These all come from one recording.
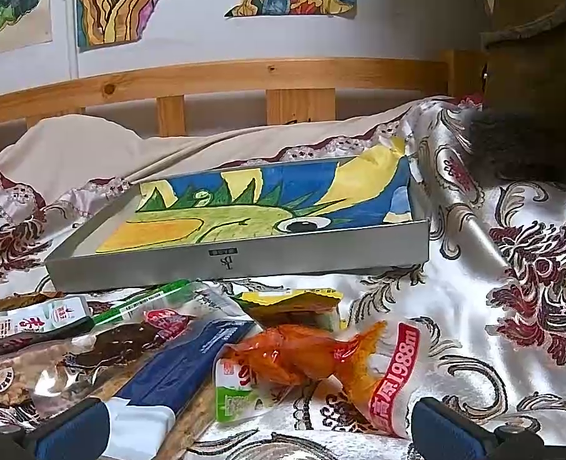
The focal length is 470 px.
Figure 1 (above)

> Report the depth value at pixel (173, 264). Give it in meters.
0.389 m.
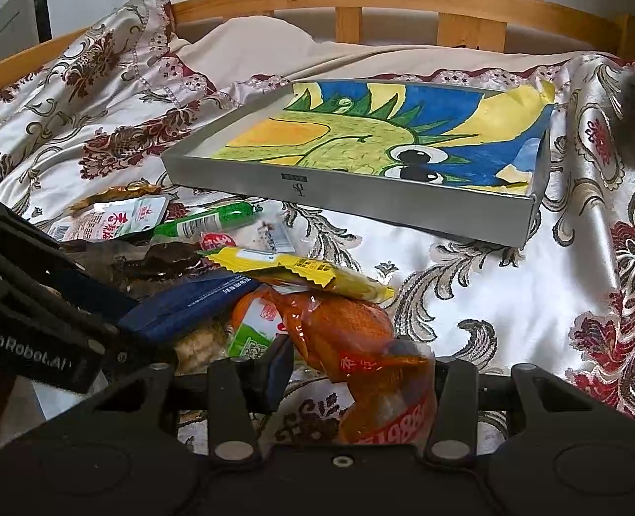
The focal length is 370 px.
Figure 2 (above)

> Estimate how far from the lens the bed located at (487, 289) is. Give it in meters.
0.212 m.
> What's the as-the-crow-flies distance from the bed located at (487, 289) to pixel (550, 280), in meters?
0.044 m.
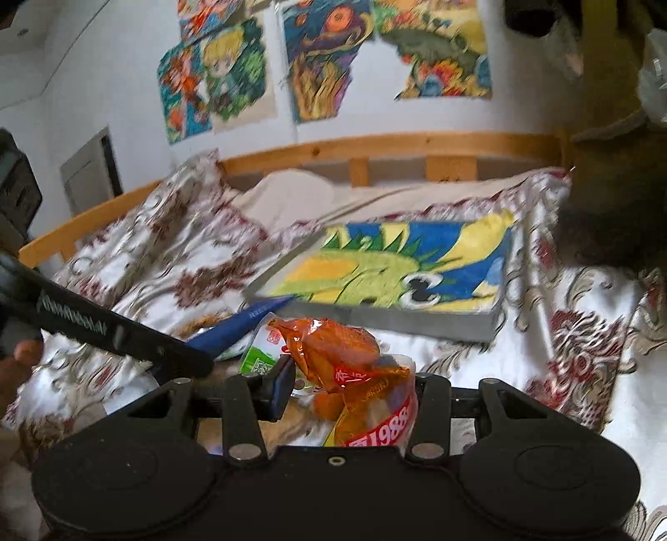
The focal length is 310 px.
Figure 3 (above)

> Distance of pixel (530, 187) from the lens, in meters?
0.432 m.
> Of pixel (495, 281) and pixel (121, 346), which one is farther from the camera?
Pixel (495, 281).
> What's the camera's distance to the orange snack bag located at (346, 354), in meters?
0.130 m.
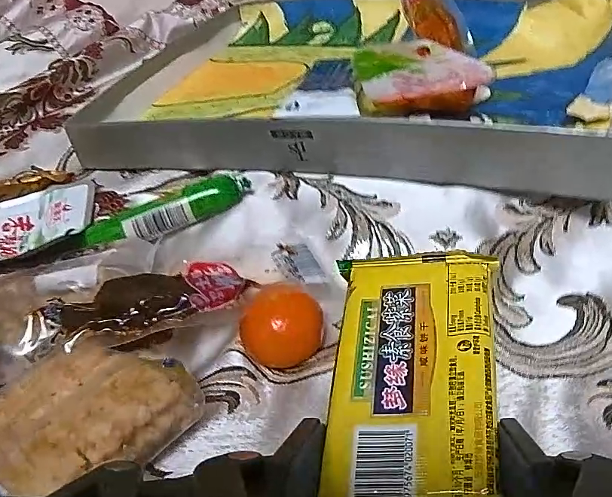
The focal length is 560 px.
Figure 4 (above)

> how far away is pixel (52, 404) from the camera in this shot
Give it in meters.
0.176 m.
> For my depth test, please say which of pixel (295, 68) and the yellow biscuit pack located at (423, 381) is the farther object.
Pixel (295, 68).
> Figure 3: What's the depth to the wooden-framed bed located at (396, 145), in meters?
0.663 m.
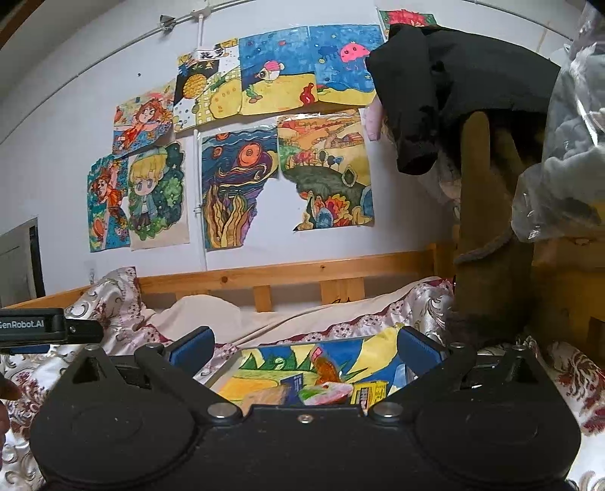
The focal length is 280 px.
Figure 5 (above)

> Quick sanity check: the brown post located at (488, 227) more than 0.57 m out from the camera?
No.
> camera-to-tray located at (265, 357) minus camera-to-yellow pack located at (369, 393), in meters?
0.205 m.
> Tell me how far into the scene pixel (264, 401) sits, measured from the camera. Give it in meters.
0.397 m.
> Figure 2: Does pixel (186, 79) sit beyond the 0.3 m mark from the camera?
Yes.
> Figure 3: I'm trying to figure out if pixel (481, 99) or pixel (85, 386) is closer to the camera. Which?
Pixel (85, 386).
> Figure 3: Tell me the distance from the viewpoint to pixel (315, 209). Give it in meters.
0.697 m.
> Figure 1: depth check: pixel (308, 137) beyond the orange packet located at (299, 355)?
Yes.
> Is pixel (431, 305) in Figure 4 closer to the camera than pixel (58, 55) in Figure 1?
Yes.
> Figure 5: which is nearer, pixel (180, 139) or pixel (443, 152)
Pixel (443, 152).
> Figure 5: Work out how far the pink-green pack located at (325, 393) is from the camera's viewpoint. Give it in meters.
0.374 m.
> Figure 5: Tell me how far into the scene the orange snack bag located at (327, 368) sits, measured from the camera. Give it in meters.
0.430 m.
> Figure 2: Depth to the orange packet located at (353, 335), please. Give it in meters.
0.128 m.
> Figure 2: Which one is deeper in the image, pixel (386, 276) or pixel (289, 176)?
Pixel (289, 176).
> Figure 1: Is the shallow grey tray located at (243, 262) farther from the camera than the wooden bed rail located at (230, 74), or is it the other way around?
The wooden bed rail.
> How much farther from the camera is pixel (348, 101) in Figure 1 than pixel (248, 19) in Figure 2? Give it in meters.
0.205 m.
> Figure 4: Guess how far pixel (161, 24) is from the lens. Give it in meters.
0.532 m.
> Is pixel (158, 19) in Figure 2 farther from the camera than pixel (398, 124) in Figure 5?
Yes.
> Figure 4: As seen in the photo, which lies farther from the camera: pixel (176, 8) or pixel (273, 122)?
Pixel (176, 8).
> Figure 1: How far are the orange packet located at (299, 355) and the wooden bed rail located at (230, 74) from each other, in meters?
0.645 m.
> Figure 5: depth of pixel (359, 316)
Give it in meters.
0.638 m.
